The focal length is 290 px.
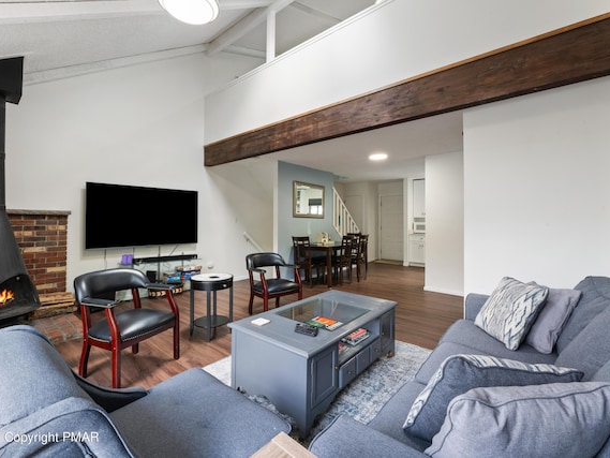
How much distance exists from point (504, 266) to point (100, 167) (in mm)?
5010

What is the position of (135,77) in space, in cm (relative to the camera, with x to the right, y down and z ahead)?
(-255, -227, 439)

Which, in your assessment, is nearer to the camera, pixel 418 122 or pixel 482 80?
pixel 482 80

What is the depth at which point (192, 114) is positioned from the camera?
512cm

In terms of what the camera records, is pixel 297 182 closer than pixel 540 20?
No

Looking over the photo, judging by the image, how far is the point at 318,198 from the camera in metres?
6.38

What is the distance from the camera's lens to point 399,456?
0.81 meters

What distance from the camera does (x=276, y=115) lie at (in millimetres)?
4015

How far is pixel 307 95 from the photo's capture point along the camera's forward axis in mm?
3638

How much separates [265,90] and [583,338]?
4.19 m

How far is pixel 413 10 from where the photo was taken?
9.03ft

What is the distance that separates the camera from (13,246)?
282cm

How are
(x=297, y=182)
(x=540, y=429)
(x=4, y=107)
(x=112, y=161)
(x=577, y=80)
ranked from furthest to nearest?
1. (x=297, y=182)
2. (x=112, y=161)
3. (x=4, y=107)
4. (x=577, y=80)
5. (x=540, y=429)

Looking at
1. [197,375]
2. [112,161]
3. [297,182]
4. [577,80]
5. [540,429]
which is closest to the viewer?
[540,429]

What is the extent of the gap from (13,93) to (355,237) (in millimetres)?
5343

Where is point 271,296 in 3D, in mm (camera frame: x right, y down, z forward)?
(-390, 792, 3427)

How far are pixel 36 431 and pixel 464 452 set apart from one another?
87cm

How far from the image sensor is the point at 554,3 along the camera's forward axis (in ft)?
7.02

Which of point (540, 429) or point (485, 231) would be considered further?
point (485, 231)

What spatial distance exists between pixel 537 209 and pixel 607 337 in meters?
1.47

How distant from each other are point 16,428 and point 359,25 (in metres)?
3.83

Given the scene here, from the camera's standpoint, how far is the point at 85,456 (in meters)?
0.57

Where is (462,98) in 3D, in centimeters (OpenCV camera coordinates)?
(135, -112, 250)
